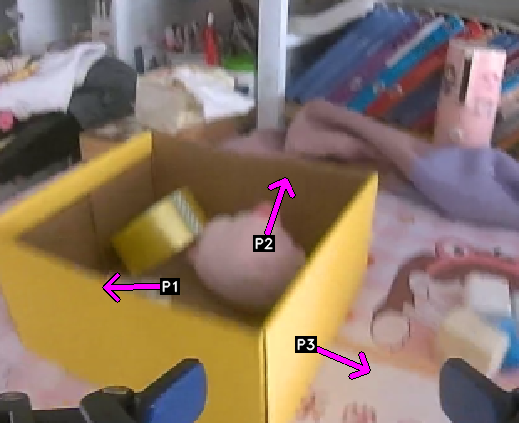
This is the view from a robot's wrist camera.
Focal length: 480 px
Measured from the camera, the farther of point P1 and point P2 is point P2.
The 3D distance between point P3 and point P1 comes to 208 mm.
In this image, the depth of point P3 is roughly 351 mm.
